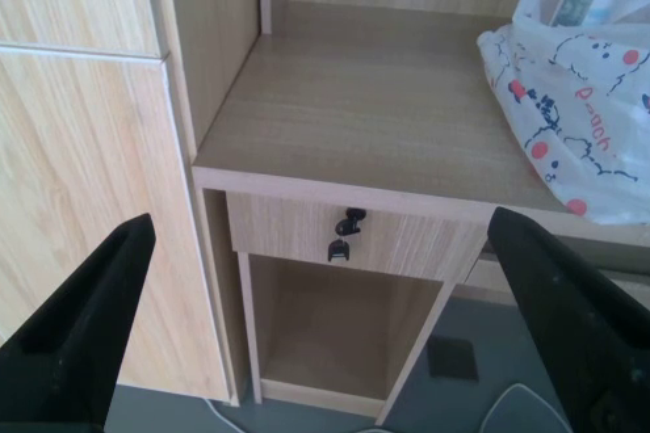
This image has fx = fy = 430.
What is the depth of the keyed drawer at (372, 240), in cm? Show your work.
Actual size ≈ 29.0 cm
Opposite edges: (231, 221), (476, 254)
Apparent size = √((476 - 231)² + (254 - 221)²) = 247 px
Distance = focal length × actual size / apparent size = 430 × 29.0 / 247 = 50.5 cm
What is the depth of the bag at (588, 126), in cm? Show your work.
Actual size ≈ 17.4 cm
Opposite edges: (588, 26), (588, 218)
Apparent size = 218 - 26 = 192 px
Distance = focal length × actual size / apparent size = 430 × 17.4 / 192 = 39.0 cm
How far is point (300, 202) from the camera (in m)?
0.479
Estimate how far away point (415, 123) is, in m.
0.503
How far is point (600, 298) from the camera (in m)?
0.091
